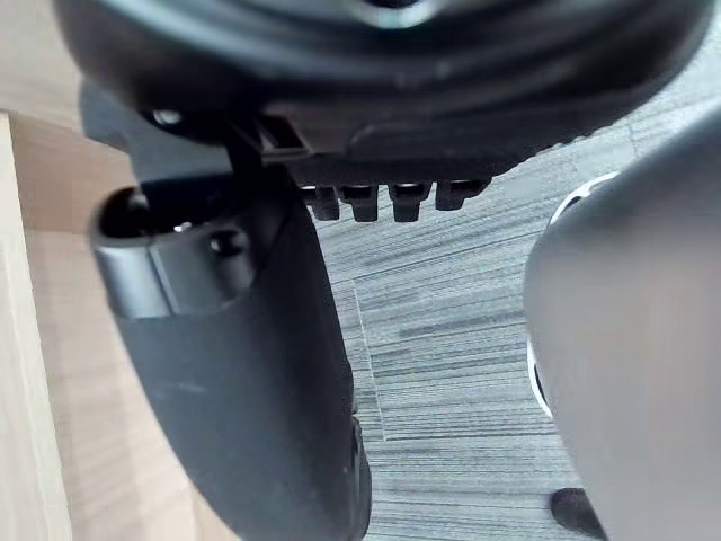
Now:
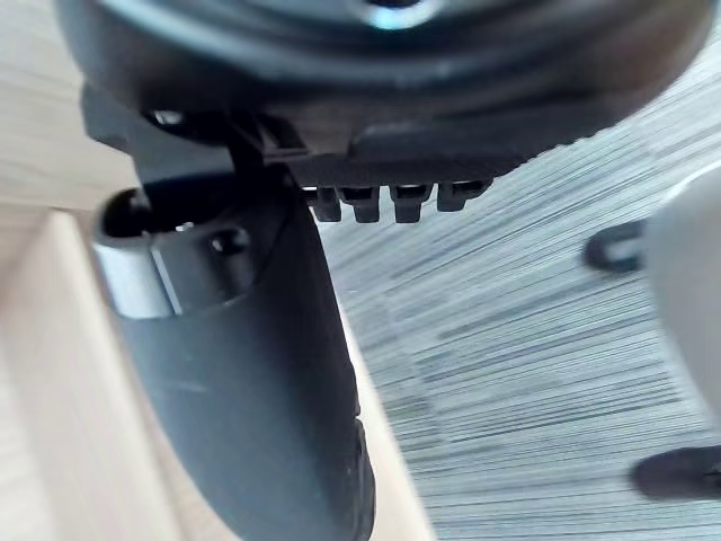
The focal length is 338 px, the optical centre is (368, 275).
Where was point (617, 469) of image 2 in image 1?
[540, 487]
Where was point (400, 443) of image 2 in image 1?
hidden
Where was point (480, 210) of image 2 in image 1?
[470, 213]
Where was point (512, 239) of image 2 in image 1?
[493, 250]
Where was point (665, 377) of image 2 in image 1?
hidden
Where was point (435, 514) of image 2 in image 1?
hidden
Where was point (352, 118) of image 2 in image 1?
on the gripper
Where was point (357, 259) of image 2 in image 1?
[333, 236]
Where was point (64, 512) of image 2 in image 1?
out of view
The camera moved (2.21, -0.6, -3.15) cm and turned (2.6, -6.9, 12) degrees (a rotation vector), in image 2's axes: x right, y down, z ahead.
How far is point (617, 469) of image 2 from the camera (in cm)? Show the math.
Match in image 1: (540, 487)
Lens distortion: small
Without the rotation = (540, 487) rotated by (-2.6, 6.9, -12) degrees = (649, 478)
Disparity in x = 649 − 617 = 32 px
Pixels from centre = 649 − 368 = 281 px
Depth = (focal length × move right − pixels from centre × move ahead) / disparity = (338 × 2.21 − 281 × (-3.15)) / 32 = (746.98 − (-885.15)) / 32 = 1632.13 / 32 = 51.0 cm
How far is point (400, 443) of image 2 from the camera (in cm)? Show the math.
Match in image 1: hidden, so can't triangulate
Depth by eye ≈ 69.4 cm
